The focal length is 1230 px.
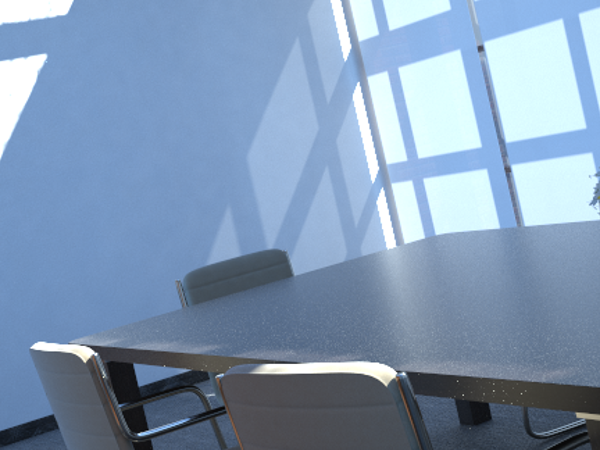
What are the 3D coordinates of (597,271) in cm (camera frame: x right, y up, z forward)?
(82, -13, 343)

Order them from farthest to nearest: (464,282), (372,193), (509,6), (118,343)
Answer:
(372,193) > (509,6) > (118,343) > (464,282)

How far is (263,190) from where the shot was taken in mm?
8173

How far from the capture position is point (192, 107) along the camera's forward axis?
795 centimetres

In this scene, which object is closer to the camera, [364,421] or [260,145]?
[364,421]

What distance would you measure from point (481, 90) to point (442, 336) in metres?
4.74

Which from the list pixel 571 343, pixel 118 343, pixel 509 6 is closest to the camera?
pixel 571 343

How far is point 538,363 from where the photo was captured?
2.45 m

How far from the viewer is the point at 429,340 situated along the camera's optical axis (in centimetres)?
295

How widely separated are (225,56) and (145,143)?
2.75 feet

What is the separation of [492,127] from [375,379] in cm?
546

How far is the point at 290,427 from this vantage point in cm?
241

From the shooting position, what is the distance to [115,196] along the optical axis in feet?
25.1

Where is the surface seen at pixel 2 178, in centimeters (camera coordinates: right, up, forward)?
(-178, 28, 729)

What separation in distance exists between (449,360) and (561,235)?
6.16ft

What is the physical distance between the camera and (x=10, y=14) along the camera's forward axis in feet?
24.2

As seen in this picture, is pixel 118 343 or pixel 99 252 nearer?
pixel 118 343

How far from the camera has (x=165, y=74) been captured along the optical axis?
7867mm

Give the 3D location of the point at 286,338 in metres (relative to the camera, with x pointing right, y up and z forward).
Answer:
(-0.04, -0.32, 3.49)

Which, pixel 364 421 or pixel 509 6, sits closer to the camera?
pixel 364 421

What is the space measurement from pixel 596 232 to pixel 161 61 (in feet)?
13.8

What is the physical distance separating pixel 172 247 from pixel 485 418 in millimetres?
3045

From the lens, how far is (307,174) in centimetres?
835
